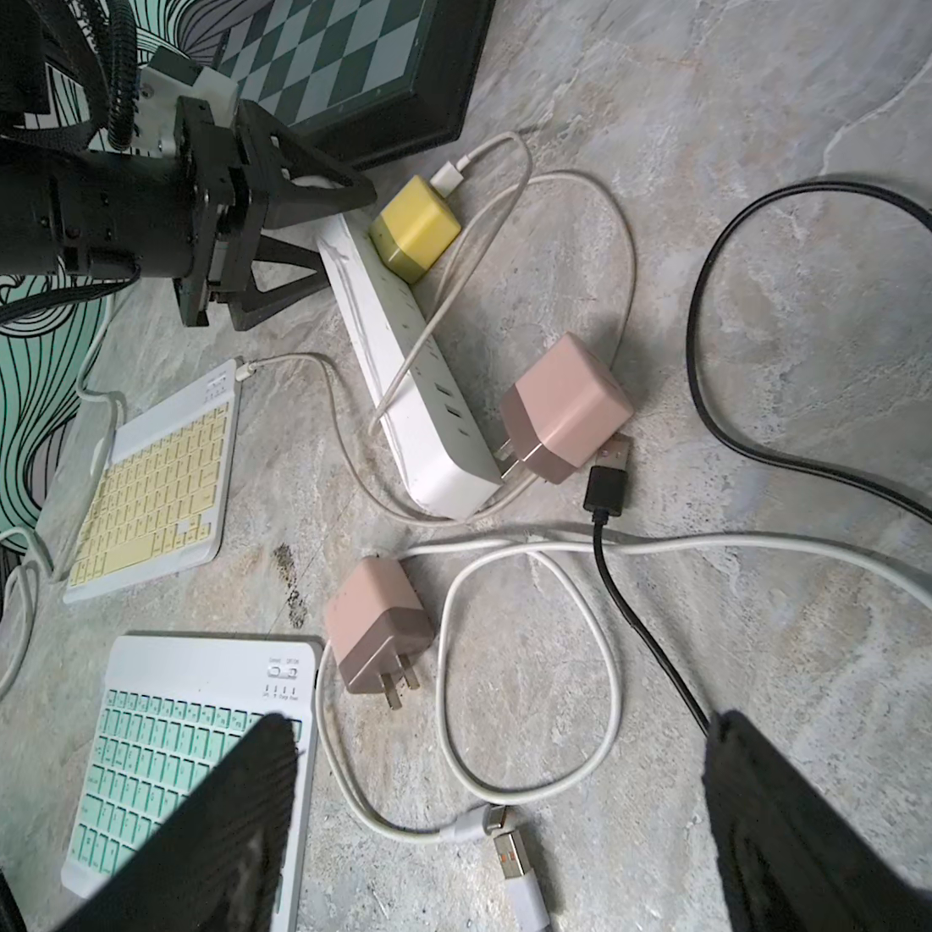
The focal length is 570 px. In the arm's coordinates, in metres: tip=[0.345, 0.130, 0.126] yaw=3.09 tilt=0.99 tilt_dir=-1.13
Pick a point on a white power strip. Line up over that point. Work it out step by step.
White power strip: pixel (418, 381)
Where the gripper would land: (712, 701)
Gap right in the image ≈ -0.103 m
Gap up in the image ≈ 0.122 m
Image right, in the arm's axes = (cos(yaw), sin(yaw)) = (cos(3.09), sin(3.09)) = (-0.999, 0.052)
Image up, in the arm's axes = (-sin(yaw), cos(yaw)) = (-0.052, -0.999)
Move = gap right × image right + gap up × image up = -0.103 × (-0.999, 0.052) + 0.122 × (-0.052, -0.999) = (0.097, -0.127) m
Target = tip + move = (0.345, 0.130) + (0.097, -0.127) = (0.442, 0.003) m
Distance to move = √(0.097² + (-0.127)²) = 0.160 m
Lined up already (within 0.02 m)? 0.160 ≥ 0.02, so no
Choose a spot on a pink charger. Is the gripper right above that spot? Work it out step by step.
Pink charger: pixel (567, 405)
Where the gripper would land: (712, 701)
Gap right in the image ≈ -0.034 m
Gap up in the image ≈ 0.098 m
Image right, in the arm's axes = (cos(yaw), sin(yaw)) = (cos(3.09), sin(3.09)) = (-0.999, 0.052)
Image up, in the arm's axes = (-sin(yaw), cos(yaw)) = (-0.052, -0.999)
Move = gap right × image right + gap up × image up = -0.034 × (-0.999, 0.052) + 0.098 × (-0.052, -0.999) = (0.029, -0.100) m
Target = tip + move = (0.345, 0.130) + (0.029, -0.100) = (0.374, 0.030) m
Distance to move = √(0.029² + (-0.100)²) = 0.104 m
Lined up (within 0.02 m)? 0.104 ≥ 0.02, so no
